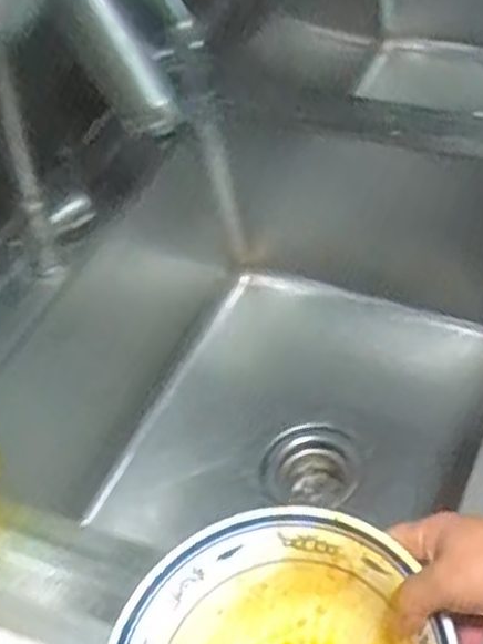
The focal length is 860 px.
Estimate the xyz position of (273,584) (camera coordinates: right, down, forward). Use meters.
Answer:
(0.019, 0.164, 0.523)

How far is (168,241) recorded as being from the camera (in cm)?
102.7

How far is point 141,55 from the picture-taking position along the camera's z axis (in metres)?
0.661

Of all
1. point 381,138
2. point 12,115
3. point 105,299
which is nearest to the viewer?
point 12,115

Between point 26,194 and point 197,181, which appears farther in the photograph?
point 197,181

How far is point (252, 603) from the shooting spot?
0.524m

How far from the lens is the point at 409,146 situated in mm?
868

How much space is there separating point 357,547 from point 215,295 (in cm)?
64.4

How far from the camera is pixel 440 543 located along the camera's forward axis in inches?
17.62

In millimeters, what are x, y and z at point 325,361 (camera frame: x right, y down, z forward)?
(103, 50, 1056)

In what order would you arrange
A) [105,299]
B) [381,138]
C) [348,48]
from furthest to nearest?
1. [348,48]
2. [105,299]
3. [381,138]

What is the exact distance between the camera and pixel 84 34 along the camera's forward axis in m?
0.659

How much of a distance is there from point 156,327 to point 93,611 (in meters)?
0.497

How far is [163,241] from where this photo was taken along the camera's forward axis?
1020 mm

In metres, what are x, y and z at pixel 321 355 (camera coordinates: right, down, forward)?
(0.099, 0.042, 1.060)

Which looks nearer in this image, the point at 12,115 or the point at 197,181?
the point at 12,115

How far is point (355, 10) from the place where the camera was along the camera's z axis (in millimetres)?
1464

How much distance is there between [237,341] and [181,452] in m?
0.175

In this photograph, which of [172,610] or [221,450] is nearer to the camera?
[172,610]

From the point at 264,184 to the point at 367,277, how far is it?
0.160 metres

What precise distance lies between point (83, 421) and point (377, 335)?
357 millimetres

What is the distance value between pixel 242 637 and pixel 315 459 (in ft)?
1.490

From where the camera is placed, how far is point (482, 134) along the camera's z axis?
85.1 cm
